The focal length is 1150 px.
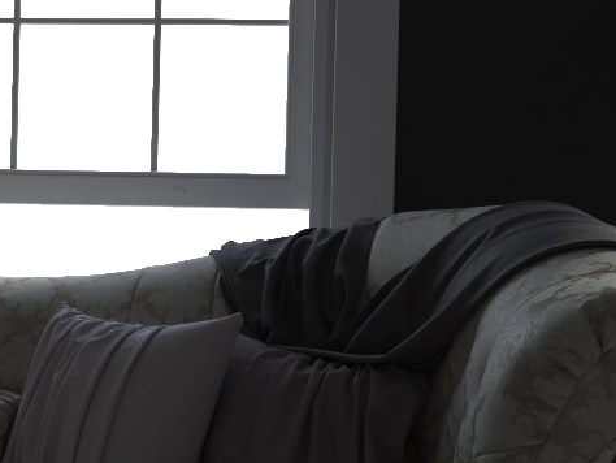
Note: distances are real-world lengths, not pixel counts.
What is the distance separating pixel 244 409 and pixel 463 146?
1372 mm

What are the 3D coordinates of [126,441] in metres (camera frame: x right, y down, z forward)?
(-0.37, 0.43, 2.32)

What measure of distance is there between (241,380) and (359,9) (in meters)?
1.35

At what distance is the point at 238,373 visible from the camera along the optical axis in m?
2.47

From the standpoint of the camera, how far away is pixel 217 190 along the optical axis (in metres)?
3.42

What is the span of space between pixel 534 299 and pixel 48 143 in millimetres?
1928

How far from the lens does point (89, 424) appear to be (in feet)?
7.74

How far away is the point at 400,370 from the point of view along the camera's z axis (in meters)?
2.37

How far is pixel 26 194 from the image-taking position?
342 centimetres

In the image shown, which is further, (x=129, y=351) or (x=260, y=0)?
(x=260, y=0)

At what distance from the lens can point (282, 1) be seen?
347cm

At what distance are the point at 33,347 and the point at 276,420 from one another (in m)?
0.73

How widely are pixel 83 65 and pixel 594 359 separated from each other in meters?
2.15

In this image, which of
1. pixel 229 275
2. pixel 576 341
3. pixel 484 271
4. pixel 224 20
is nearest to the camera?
pixel 576 341

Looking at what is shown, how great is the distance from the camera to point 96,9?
3476 mm

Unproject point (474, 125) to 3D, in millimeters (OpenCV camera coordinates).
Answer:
(489, -309, 3479)

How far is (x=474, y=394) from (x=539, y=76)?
1653 millimetres

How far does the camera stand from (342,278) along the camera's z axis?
2634 millimetres

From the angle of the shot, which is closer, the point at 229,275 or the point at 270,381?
the point at 270,381

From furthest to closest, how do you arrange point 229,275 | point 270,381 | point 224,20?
point 224,20, point 229,275, point 270,381

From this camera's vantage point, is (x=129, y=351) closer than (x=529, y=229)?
No

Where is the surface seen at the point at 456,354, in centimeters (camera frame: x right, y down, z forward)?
(29, 24, 228)

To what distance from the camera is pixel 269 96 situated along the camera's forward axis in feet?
11.3
